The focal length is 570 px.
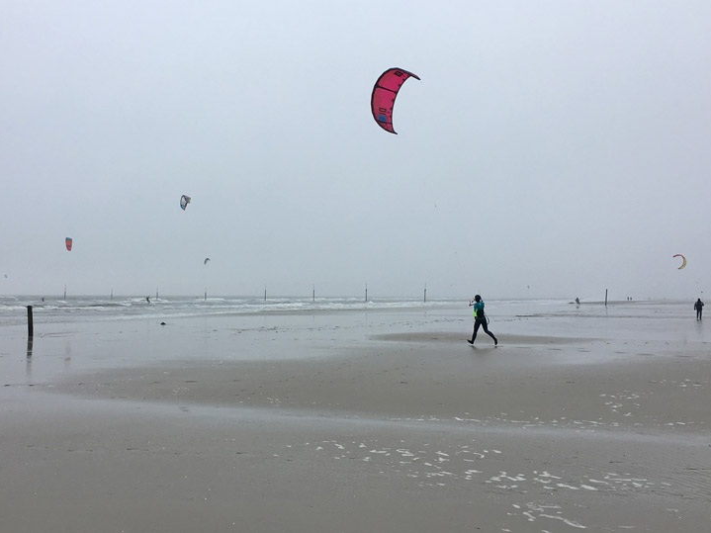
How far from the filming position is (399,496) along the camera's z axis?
4245 mm

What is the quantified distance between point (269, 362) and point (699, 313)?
27.0 m

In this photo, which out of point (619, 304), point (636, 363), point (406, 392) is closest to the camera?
point (406, 392)

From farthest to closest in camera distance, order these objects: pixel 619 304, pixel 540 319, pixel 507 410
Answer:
1. pixel 619 304
2. pixel 540 319
3. pixel 507 410

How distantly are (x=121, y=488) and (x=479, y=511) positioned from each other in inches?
106

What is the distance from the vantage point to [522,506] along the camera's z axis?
159 inches

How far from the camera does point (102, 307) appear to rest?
48.2 m

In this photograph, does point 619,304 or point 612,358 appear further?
point 619,304

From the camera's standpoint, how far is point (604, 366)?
1177cm

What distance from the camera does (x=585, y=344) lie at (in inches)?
660

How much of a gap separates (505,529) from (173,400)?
5.64 m

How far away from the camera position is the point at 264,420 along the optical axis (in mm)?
6804

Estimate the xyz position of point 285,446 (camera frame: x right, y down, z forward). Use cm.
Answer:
(-70, 179, 562)

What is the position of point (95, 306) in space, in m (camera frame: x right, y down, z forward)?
(-23.28, 3.55, 49.78)

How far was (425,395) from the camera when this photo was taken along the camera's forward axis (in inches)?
341

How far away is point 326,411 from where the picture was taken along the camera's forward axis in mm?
7423

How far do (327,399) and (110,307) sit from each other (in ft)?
151

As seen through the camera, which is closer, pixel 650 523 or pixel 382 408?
pixel 650 523

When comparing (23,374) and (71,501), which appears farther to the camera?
(23,374)

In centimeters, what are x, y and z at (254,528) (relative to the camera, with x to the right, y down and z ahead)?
(-65, 169, 364)

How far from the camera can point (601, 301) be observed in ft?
265

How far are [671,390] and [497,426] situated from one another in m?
4.03

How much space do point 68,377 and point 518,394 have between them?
25.7 ft
